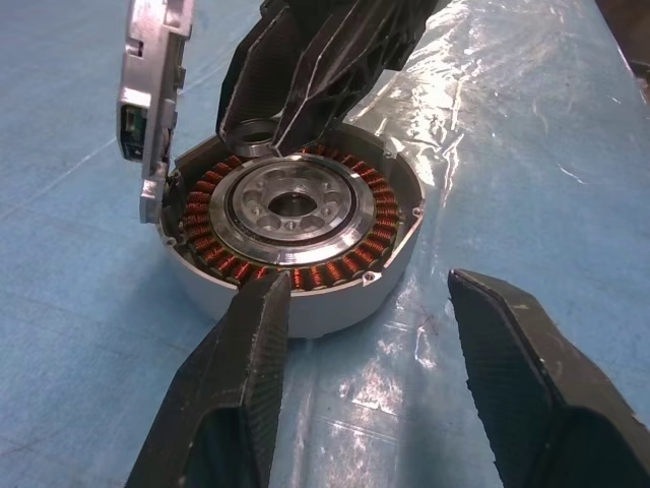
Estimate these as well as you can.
lens-to-housing at (335, 296) distance:
11.9cm
3D dist point (373, 126) to point (602, 217):
12.5cm
camera-to-point (254, 146) distance:
13.1cm
the housing at (335, 296)–point (591, 166) distance:
17.6cm
